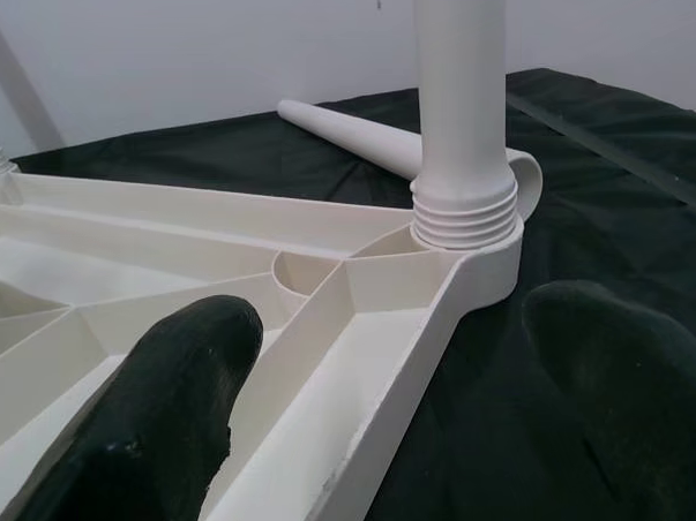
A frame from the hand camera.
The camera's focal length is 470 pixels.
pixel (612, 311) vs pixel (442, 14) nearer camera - pixel (612, 311)
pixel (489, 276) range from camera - 0.227 m
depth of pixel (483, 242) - 0.218 m
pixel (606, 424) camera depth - 0.077 m
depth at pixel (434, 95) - 0.201 m
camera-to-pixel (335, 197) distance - 0.399 m
